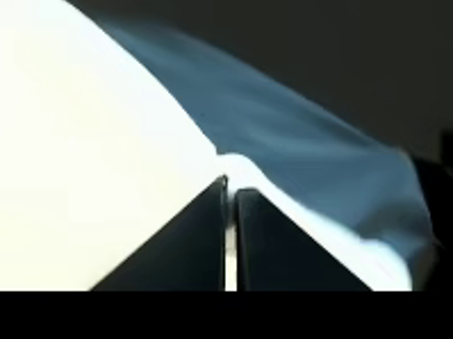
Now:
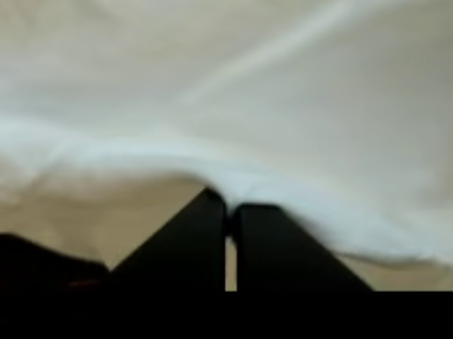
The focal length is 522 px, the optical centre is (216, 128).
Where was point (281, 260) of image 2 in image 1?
on the gripper
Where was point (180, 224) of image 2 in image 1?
on the gripper
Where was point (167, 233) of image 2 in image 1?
on the gripper
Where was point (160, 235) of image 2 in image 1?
on the gripper
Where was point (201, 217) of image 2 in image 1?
on the gripper
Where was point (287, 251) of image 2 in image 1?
on the gripper
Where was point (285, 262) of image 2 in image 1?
on the gripper
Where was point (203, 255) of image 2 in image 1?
on the gripper
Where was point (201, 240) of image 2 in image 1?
on the gripper
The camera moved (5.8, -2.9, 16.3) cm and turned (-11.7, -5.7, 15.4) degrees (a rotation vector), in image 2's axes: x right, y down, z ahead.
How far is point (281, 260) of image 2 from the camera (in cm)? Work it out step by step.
In image 1: it moves with the camera, so can't triangulate
Depth ≈ 10.9 cm
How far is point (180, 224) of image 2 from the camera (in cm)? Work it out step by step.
In image 1: it moves with the camera, so can't triangulate
Depth ≈ 12.7 cm
